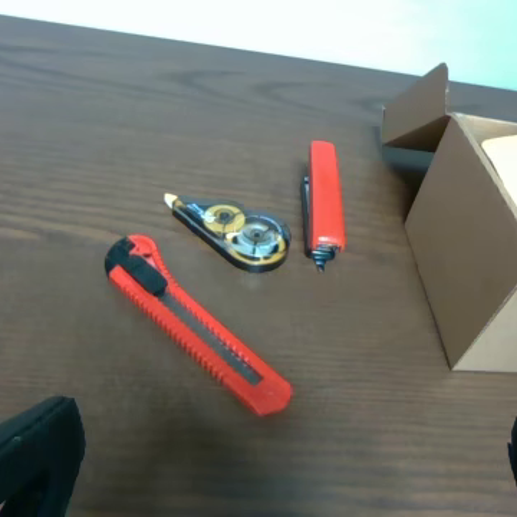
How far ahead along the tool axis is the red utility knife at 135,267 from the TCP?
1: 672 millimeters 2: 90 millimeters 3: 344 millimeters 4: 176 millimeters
4
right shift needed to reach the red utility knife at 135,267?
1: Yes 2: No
2
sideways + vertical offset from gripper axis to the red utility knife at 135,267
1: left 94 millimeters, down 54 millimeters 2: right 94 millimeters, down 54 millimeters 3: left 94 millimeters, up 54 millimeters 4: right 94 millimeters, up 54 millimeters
1
